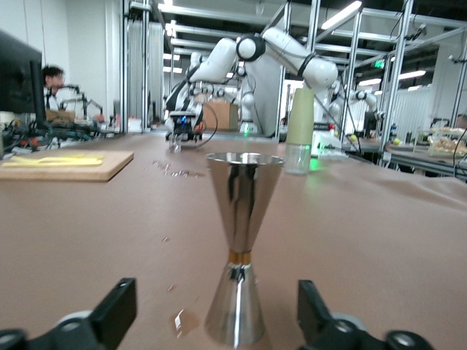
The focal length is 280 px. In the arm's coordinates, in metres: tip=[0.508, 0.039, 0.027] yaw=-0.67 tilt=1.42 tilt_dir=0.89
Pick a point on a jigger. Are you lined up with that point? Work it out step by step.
Jigger: pixel (241, 240)
Going straight down, the gripper lands at: (215, 345)
Gap right in the picture: about 0.013 m
Gap up in the picture: about 0.016 m
Picture right, in the arm's axes = (cos(yaw), sin(yaw)) = (cos(-0.67), sin(-0.67)) = (0.784, -0.621)
Picture up, in the arm's axes = (-sin(yaw), cos(yaw)) = (0.621, 0.784)
Move = gap right * picture right + gap up * picture up = 0.013 * (0.784, -0.621) + 0.016 * (0.621, 0.784) = (0.020, 0.004) m
Goal = tip + move = (0.508, 0.039) + (0.020, 0.004) = (0.528, 0.043) m
Distance to move = sqrt(0.020^2 + 0.004^2) = 0.02040 m
Lined up (within 0.02 m)? 0.02040 >= 0.02, so no
